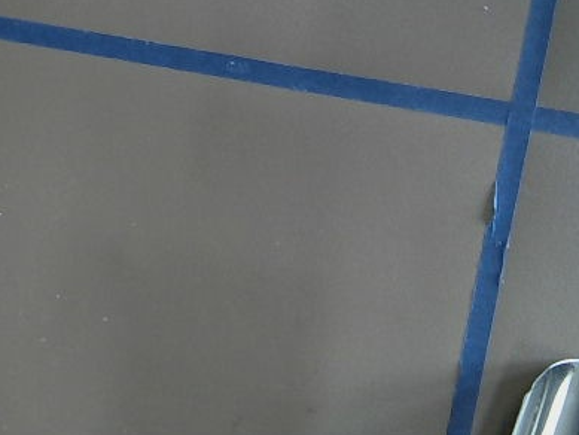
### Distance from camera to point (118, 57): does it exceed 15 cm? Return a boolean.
true

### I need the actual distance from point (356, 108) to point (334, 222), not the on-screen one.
About 4.9 cm, straight-line.

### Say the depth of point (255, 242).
Roughly 29.4 cm from the viewpoint.

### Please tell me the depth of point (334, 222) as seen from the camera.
29.1 cm from the camera.

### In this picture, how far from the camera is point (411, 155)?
28.7 cm.

